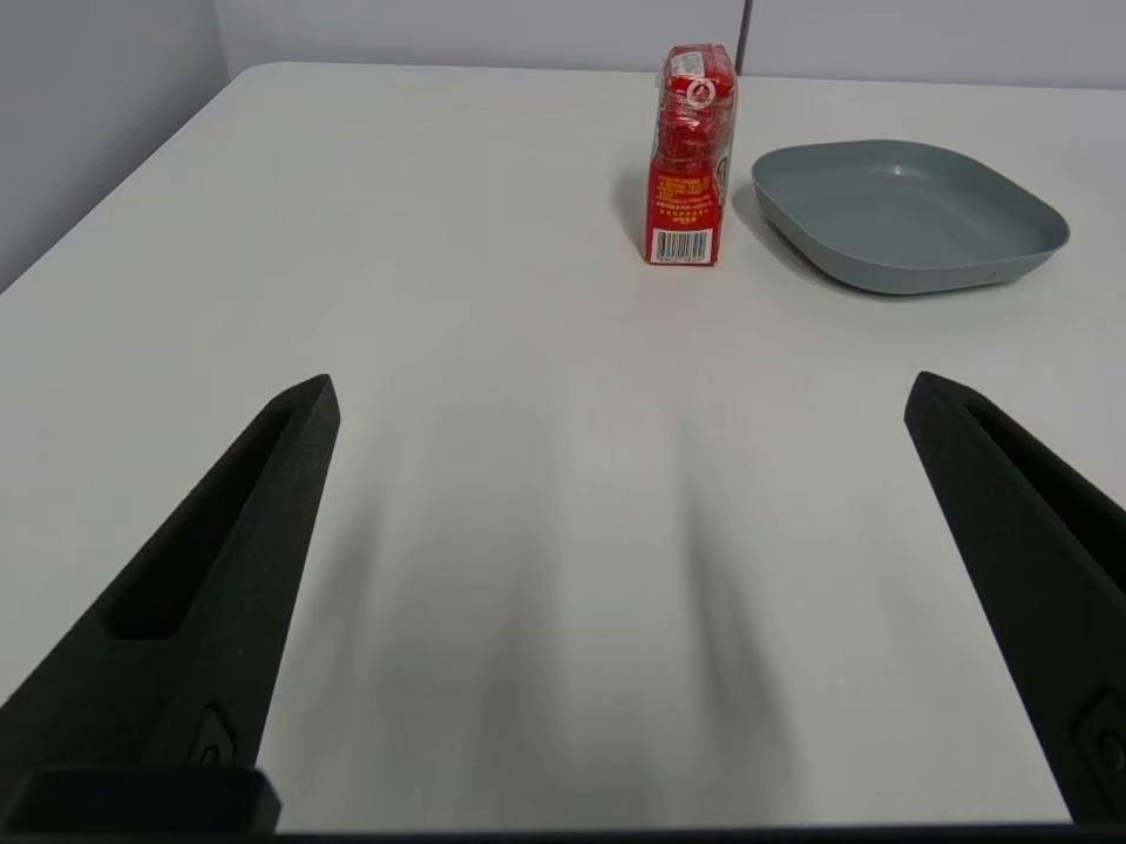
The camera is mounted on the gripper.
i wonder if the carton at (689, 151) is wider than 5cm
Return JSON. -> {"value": false}
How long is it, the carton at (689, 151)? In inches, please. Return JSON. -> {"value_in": 3.7}
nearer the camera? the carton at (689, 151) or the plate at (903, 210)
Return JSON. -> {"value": "carton"}
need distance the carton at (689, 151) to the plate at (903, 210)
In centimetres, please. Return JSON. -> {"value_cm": 15.4}
